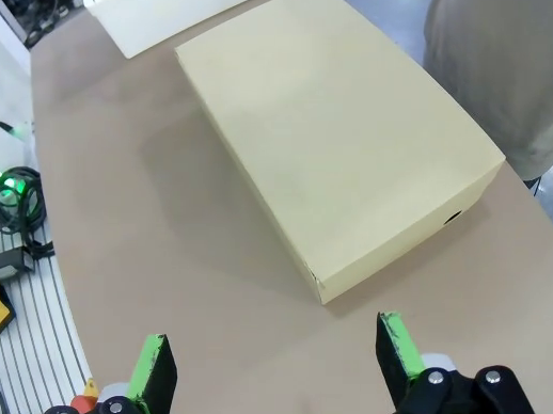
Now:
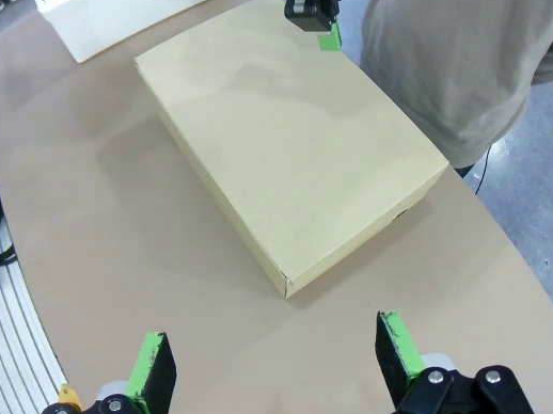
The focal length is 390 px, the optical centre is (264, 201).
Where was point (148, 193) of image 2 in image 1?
[190, 188]
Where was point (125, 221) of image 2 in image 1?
[165, 216]
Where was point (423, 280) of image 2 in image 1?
[474, 291]
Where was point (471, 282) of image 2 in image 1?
[527, 295]
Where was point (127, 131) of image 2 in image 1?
[173, 126]
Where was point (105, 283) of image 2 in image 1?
[140, 278]
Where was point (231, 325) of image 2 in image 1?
[263, 330]
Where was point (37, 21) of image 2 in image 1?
[88, 19]
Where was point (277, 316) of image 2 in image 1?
[313, 322]
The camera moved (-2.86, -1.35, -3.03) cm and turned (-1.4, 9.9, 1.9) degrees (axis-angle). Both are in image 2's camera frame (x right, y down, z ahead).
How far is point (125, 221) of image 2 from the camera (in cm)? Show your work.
Match in image 1: (165, 216)
Lens distortion: too large to triangulate
Estimated depth: about 51.5 cm
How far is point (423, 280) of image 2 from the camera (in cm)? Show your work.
Match in image 1: (474, 291)
Lens distortion: too large to triangulate
Estimated depth: about 42.1 cm
